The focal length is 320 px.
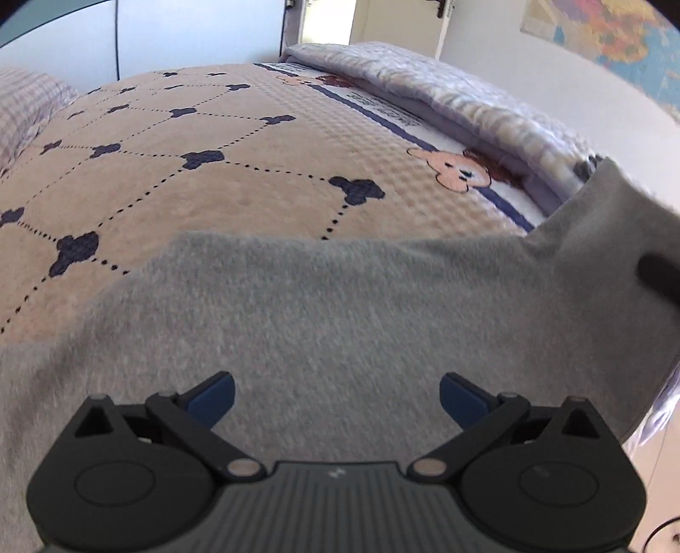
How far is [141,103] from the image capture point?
550 mm

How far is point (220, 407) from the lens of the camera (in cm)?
11.5

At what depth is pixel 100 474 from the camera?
0.153ft

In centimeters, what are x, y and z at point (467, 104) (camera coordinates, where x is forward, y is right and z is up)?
(46.3, 23.7, 35.3)

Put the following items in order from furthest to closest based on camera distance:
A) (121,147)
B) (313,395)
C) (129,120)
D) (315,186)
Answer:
(129,120), (121,147), (315,186), (313,395)

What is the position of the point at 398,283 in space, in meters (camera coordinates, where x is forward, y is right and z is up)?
(0.236, 0.047, 0.012)

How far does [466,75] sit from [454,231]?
926mm

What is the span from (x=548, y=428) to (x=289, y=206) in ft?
0.95

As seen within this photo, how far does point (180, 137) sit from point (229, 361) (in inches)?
16.57

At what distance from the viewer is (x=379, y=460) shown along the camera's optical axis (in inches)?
6.06

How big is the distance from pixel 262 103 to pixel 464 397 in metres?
0.67

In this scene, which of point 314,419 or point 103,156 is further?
point 103,156

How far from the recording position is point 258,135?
433mm

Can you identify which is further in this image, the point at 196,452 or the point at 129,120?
the point at 129,120

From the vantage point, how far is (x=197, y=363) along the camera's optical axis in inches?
6.89

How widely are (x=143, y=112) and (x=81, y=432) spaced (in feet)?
2.36

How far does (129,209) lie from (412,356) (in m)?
0.31

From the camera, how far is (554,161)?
33.8 cm

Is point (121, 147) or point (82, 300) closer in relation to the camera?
point (82, 300)

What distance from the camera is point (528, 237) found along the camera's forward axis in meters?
0.30

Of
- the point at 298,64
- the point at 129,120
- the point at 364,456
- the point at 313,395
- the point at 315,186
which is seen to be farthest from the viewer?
the point at 298,64

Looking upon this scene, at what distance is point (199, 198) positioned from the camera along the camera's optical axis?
0.975ft

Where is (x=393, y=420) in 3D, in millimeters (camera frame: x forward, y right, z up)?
(172, 33, -70)
